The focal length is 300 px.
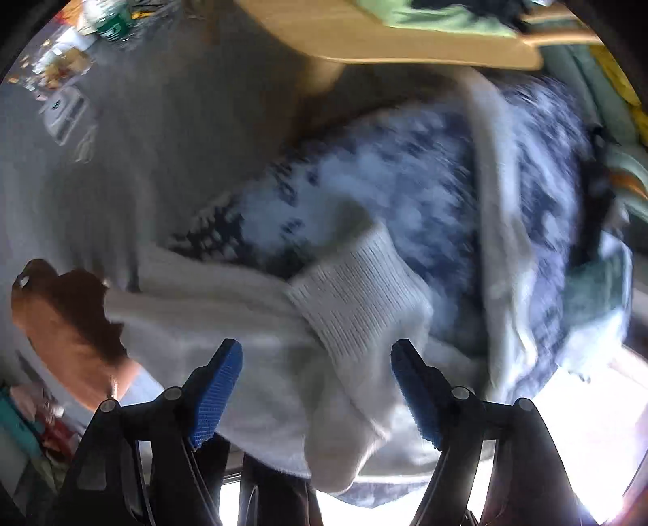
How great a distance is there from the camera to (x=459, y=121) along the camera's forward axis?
0.633 feet

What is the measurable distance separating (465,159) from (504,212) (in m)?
0.053

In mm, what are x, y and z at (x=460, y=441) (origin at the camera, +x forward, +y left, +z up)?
(55, -30, -38)

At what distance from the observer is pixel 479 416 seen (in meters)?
0.061

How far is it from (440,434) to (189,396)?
69 millimetres

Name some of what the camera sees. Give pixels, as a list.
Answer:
- green garment [445, 20]
- blue-and-white patterned knit sweater [405, 182]

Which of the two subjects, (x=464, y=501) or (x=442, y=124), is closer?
(x=464, y=501)

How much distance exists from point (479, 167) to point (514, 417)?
0.202m

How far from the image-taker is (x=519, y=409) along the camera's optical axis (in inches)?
2.42

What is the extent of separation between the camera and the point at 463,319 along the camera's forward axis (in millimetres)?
235

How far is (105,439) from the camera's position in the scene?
1.97 inches

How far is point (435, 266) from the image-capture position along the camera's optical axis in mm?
215

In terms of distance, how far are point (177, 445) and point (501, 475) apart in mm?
75

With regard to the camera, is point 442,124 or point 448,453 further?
point 442,124

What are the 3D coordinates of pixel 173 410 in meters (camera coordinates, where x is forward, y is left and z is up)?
(0.066, 0.042, -0.037)

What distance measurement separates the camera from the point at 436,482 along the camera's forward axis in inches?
1.79

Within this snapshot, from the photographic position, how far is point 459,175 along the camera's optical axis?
202 millimetres
